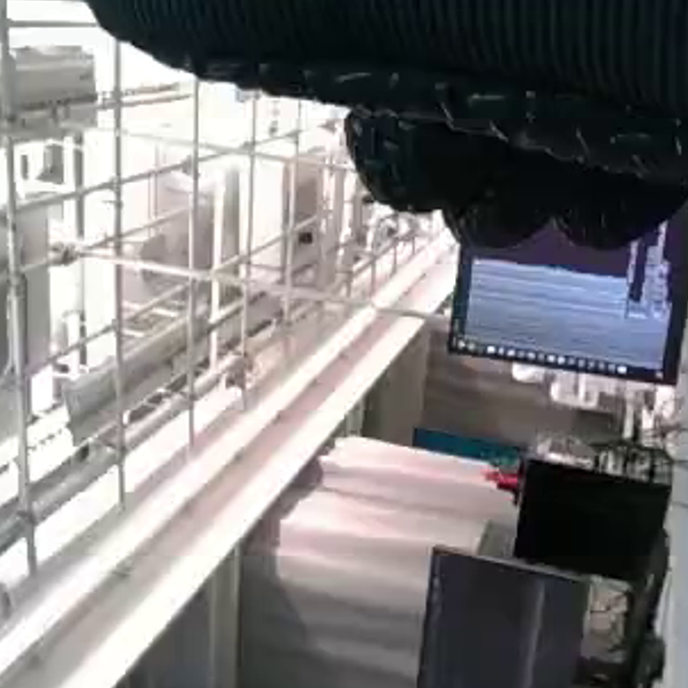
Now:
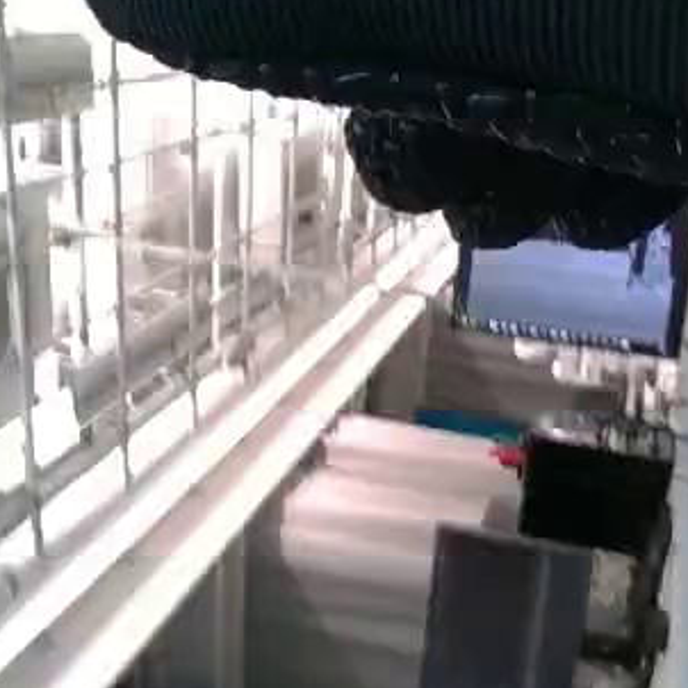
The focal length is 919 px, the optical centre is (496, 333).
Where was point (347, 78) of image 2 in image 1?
on the gripper
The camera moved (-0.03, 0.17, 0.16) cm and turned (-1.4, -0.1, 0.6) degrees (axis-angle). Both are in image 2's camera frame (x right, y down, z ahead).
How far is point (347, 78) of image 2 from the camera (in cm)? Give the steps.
Same point in image 1: it moves with the camera, so can't triangulate
Depth by eye: about 7.6 cm
